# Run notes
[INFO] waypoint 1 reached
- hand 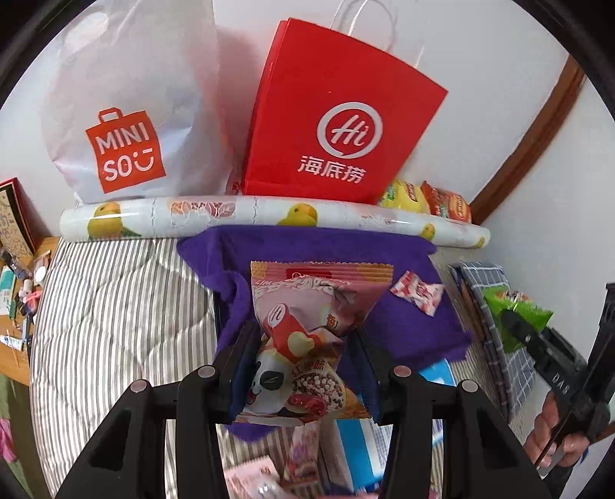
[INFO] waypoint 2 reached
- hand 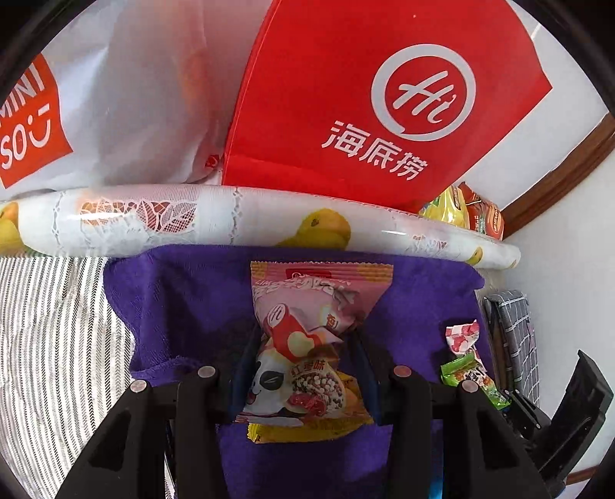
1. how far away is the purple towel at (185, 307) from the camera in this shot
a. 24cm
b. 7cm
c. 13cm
c
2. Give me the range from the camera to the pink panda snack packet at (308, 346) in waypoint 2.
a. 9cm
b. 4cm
a
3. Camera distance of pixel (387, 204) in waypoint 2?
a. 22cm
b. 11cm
a
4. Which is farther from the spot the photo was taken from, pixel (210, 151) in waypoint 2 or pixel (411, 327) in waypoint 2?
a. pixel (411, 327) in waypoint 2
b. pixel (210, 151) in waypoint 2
a
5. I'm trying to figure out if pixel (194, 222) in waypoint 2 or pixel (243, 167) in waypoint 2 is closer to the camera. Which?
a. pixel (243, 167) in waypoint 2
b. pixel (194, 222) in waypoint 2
b
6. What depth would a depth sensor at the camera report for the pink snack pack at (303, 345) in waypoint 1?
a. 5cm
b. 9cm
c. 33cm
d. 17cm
b
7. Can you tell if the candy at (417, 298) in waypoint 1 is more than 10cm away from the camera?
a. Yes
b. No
a
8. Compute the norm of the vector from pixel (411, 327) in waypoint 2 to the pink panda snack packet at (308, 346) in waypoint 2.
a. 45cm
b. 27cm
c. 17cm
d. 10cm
c
